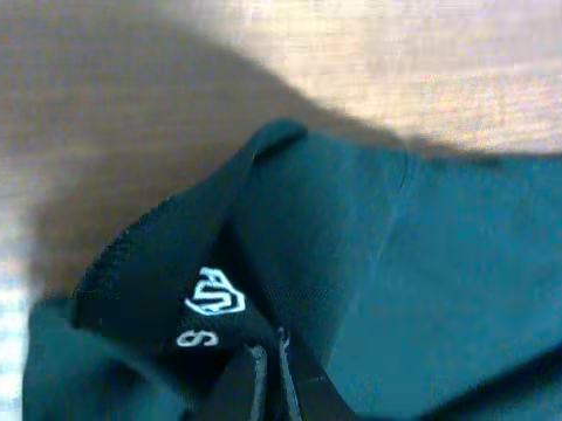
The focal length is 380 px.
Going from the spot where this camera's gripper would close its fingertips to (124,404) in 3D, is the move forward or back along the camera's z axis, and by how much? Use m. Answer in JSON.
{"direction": "forward", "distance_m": 0.062}

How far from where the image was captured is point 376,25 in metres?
0.206

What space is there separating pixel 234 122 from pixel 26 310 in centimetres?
11.6

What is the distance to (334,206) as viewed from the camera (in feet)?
0.636

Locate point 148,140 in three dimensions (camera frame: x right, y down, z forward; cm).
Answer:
(-5.7, -3.0, 16.1)

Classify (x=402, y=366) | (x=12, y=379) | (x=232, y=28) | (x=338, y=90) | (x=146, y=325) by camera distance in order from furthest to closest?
(x=402, y=366)
(x=338, y=90)
(x=232, y=28)
(x=12, y=379)
(x=146, y=325)

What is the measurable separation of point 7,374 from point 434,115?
0.245 metres

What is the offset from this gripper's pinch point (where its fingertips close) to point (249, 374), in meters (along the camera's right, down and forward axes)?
(-0.003, -0.005, -0.028)

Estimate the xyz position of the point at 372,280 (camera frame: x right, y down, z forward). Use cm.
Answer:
(5.0, 3.8, 21.1)

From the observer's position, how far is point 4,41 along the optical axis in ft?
0.454

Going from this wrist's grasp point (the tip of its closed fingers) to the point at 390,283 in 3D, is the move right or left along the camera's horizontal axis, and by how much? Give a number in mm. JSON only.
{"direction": "right", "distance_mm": 65}

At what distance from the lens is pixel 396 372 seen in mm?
220

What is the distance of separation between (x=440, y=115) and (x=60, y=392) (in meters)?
0.239

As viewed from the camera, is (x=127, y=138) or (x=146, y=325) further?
(x=127, y=138)

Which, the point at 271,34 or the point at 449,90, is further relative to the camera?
the point at 449,90

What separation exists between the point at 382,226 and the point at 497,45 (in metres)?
0.145

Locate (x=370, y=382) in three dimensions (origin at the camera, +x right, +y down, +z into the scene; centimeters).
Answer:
(5.0, 9.7, 21.3)

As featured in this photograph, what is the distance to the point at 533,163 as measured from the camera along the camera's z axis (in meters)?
0.257

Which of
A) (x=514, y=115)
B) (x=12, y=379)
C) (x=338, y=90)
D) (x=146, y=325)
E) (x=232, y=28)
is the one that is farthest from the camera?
(x=514, y=115)

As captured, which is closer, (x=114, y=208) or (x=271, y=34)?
(x=114, y=208)

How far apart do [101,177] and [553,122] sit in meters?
0.295

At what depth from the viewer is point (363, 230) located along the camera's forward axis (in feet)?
0.668

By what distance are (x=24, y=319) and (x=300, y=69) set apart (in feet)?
0.536

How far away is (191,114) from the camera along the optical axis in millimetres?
168

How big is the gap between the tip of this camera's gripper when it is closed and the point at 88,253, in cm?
9.7

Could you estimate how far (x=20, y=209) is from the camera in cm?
14.3

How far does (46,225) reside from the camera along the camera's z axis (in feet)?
0.482
